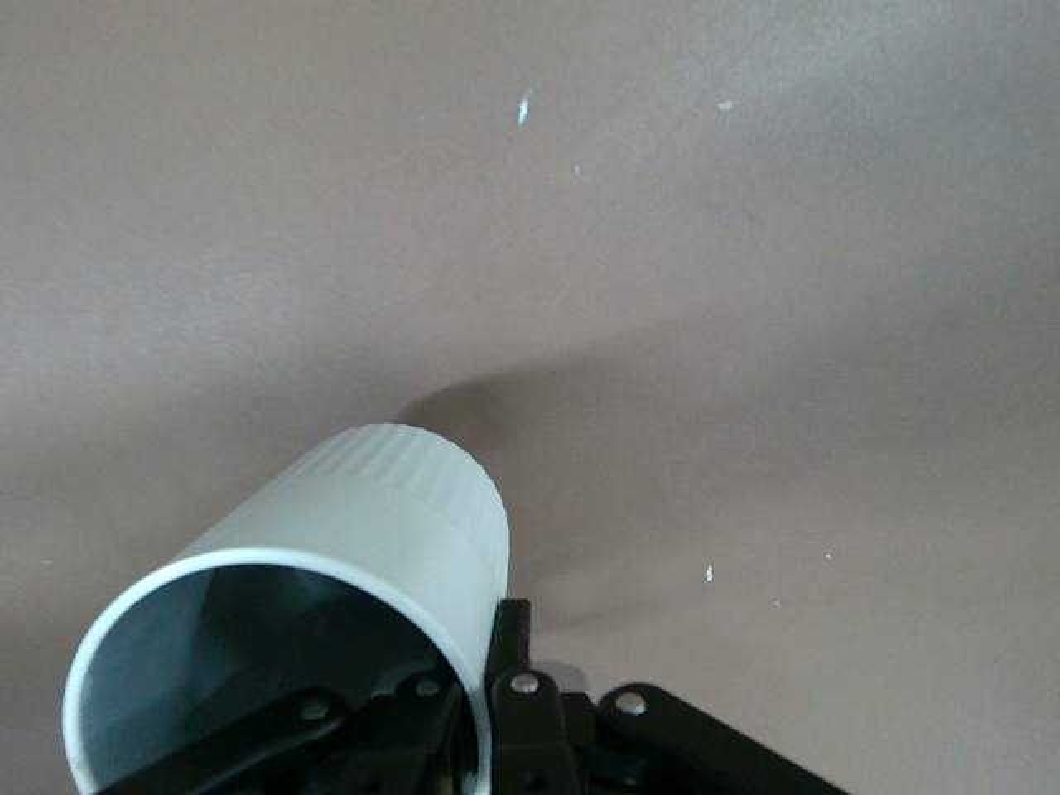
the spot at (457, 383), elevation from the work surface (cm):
0.0
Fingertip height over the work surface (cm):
8.4
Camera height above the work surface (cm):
22.8
